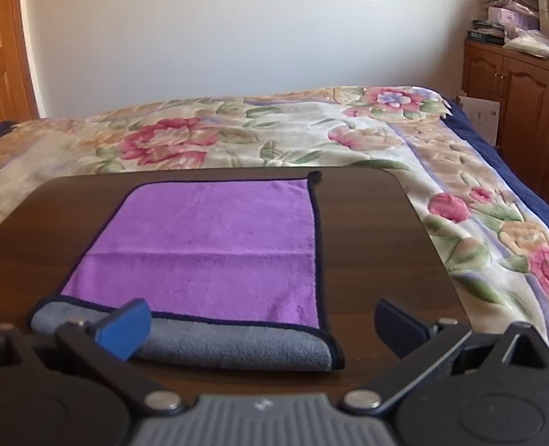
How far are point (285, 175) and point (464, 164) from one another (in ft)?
1.172

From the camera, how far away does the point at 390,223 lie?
0.422 meters

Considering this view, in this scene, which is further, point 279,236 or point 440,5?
point 440,5

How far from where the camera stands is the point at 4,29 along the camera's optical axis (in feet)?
3.934

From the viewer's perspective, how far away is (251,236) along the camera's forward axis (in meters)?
0.399

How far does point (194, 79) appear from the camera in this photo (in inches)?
64.42

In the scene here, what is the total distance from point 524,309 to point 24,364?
1.360 feet

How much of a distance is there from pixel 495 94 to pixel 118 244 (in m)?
1.643

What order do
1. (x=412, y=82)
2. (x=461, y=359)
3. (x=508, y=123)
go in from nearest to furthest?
1. (x=461, y=359)
2. (x=508, y=123)
3. (x=412, y=82)

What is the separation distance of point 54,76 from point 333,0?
1.635 meters

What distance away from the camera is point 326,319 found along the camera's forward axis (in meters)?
0.296

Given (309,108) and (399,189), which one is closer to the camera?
(399,189)

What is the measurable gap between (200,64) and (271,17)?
442 mm

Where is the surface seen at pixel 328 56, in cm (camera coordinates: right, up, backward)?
(28.1, 84.2, -156.4)

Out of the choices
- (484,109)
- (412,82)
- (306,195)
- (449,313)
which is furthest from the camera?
(412,82)

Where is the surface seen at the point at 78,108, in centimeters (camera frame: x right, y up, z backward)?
(-116.7, 68.5, -170.1)

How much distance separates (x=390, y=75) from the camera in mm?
1595

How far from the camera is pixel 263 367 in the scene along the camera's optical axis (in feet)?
0.813

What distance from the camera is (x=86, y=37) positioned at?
1.475 meters

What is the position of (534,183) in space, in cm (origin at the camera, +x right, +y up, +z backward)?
(104.1, 15.5, -106.0)

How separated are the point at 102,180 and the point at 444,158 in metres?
0.661

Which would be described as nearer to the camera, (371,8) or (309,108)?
(309,108)

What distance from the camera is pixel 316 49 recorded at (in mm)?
1547
